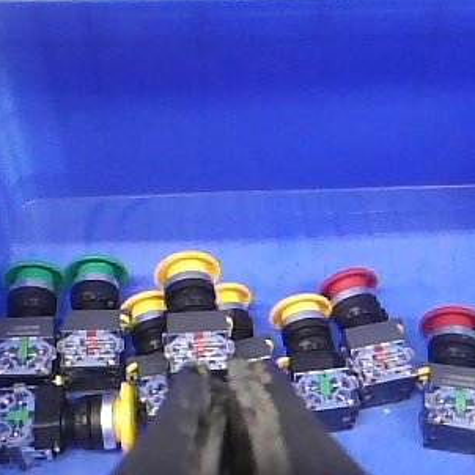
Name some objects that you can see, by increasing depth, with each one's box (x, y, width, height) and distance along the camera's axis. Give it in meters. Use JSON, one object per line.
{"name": "black cylindrical part with green cap", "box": [3, 260, 61, 58], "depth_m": 0.456}
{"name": "black cylindrical part with green cap", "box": [66, 255, 63, 55], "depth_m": 0.461}

